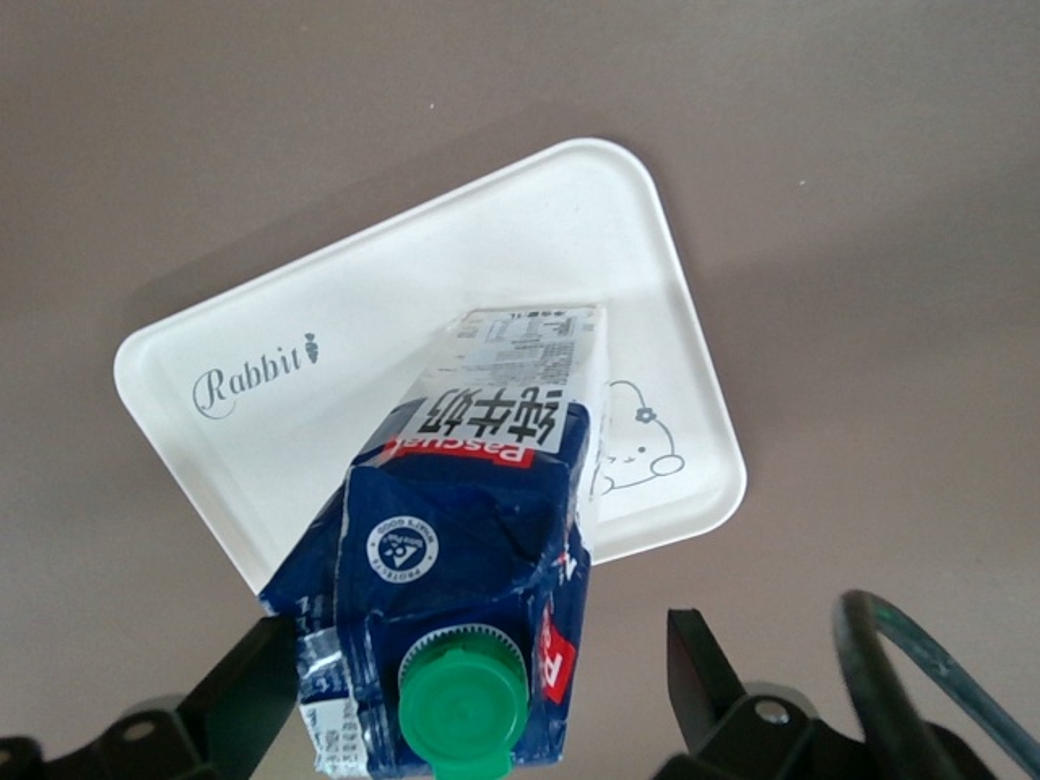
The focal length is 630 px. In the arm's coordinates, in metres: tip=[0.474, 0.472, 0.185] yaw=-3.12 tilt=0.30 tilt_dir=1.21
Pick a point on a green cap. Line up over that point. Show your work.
Green cap: at (463, 704)
Going straight down, the gripper lands at: (482, 621)
Gap right in the image ≈ 0.003 m
Gap up in the image ≈ 0.014 m (measured in the arm's xy plane; from this camera angle, the point appears below the landing spot)
Image right, in the arm's axes = (cos(yaw), sin(yaw)) = (cos(-3.12), sin(-3.12)) = (-1.000, -0.022)
Image up, in the arm's axes = (-sin(yaw), cos(yaw)) = (0.022, -1.000)
Move = gap right · image right + gap up · image up = 0.003 · (-1.000, -0.022) + 0.014 · (0.022, -1.000) = (-0.003, -0.014) m
Goal = tip + move = (0.474, 0.472) + (-0.003, -0.014) = (0.471, 0.458) m
Length of the move = √((-0.003)² + (-0.014)²) = 0.014 m
Lined up before the move (within 0.02 m)? 0.014 < 0.02, so yes
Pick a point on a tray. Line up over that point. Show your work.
Tray: at (327, 340)
Going straight down, the gripper lands at: (482, 621)
Gap right in the image ≈ -0.112 m
Gap up in the image ≈ 0.017 m
Image right, in the arm's axes = (cos(yaw), sin(yaw)) = (cos(-3.12), sin(-3.12)) = (-1.000, -0.022)
Image up, in the arm's axes = (-sin(yaw), cos(yaw)) = (0.022, -1.000)
Move = gap right · image right + gap up · image up = -0.112 · (-1.000, -0.022) + 0.017 · (0.022, -1.000) = (0.112, -0.015) m
Goal = tip + move = (0.474, 0.472) + (0.112, -0.015) = (0.586, 0.457) m
Length of the move = √(0.112² + (-0.015)²) = 0.113 m
Lined up before the move (within 0.02 m)? 0.113 ≥ 0.02, so no
